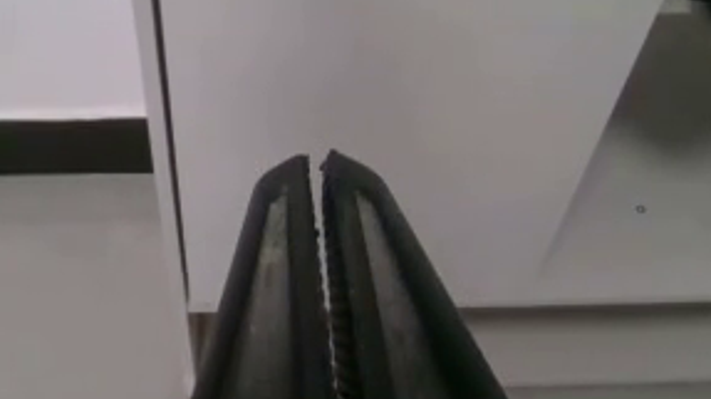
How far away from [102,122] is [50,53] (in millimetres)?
70

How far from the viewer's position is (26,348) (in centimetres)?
56.3

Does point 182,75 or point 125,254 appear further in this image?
point 125,254

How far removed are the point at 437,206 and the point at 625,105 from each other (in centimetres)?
24.2

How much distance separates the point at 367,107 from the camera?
0.369 m

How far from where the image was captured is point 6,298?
58.3cm

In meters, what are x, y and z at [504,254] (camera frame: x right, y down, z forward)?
(0.081, 0.031, 0.469)

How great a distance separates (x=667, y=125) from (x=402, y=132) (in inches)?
11.39

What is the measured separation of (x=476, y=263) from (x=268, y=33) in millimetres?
206

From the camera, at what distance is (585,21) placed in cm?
35.0

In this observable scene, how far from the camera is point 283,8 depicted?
0.322 meters

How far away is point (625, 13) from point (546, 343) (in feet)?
1.049

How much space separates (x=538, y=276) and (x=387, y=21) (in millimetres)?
220

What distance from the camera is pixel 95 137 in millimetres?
631

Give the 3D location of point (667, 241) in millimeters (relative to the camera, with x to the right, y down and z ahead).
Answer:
(195, 27, 541)

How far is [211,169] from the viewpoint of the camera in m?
0.384

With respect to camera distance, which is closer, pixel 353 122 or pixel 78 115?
pixel 353 122

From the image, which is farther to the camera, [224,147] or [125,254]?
[125,254]

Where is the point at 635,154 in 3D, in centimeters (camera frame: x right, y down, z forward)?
(18.7, -3.0, 57.9)

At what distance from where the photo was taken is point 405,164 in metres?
0.402

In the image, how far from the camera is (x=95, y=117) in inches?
24.46
